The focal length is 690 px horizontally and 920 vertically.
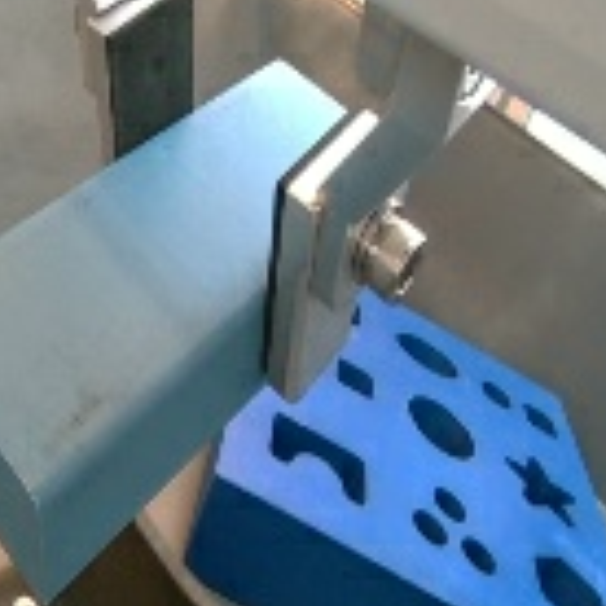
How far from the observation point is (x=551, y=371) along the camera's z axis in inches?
23.24

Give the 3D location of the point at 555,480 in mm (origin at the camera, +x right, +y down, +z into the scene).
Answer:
(152, 83, 441)

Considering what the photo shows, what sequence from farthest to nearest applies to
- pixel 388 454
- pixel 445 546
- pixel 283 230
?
pixel 388 454, pixel 445 546, pixel 283 230

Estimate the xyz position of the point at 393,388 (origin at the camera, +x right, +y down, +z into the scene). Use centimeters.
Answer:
(5.3, 4.0, 42.7)

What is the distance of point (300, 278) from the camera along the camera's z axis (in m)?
0.121

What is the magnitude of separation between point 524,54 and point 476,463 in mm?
356

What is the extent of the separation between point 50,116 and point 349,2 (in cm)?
32.7

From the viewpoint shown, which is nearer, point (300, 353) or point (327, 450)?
point (300, 353)

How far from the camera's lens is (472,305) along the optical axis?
2.030ft

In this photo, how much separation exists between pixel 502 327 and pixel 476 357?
0.102m

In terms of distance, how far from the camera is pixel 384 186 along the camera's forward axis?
0.386ft

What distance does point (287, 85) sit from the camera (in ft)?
0.543

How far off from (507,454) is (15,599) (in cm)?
29.9

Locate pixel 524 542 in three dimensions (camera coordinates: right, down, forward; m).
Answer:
(0.116, 0.096, 0.377)

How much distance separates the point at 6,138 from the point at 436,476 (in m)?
0.315

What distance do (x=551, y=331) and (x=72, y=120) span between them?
0.397 metres

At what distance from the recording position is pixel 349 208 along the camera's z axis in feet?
0.384

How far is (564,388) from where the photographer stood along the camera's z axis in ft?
1.922

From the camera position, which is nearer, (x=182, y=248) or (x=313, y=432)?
(x=182, y=248)

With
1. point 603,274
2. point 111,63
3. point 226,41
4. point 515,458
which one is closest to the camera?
point 111,63

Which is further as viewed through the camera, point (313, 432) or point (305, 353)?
point (313, 432)

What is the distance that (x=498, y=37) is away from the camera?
76 millimetres

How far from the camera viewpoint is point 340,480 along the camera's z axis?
0.364 meters
